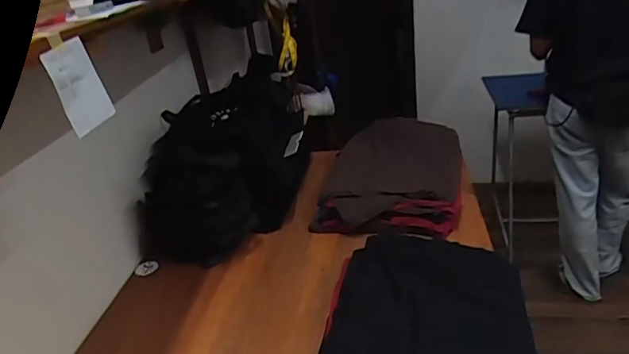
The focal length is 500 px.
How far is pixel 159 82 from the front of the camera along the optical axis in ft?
4.763

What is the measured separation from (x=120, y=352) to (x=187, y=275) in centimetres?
24.2

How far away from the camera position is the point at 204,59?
1.736 meters

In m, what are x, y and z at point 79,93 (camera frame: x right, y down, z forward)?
(-0.285, -0.102, 0.603)

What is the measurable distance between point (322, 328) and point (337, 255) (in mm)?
239

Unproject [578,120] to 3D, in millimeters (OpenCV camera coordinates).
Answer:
(947, -204, 1779)

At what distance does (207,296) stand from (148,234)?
0.306 metres

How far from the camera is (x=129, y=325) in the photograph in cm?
109.2

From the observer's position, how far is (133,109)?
4.350ft

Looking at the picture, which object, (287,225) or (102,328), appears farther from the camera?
(287,225)

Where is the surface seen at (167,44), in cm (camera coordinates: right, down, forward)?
(-42.7, -38.6, 143.9)

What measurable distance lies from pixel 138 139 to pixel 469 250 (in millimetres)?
888

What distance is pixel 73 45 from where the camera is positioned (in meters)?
0.600

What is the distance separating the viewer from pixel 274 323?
1.023 m

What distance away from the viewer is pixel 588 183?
6.345ft

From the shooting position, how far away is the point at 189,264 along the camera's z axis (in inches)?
49.55

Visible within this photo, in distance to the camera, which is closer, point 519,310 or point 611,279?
point 519,310

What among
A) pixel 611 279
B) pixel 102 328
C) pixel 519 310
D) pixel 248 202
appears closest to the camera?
pixel 519 310

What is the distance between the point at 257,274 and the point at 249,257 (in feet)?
0.320

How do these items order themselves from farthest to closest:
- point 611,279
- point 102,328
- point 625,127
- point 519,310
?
point 611,279
point 625,127
point 102,328
point 519,310

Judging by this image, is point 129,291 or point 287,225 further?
point 287,225

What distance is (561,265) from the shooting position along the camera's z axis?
2246 millimetres

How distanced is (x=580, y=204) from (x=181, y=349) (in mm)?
1571
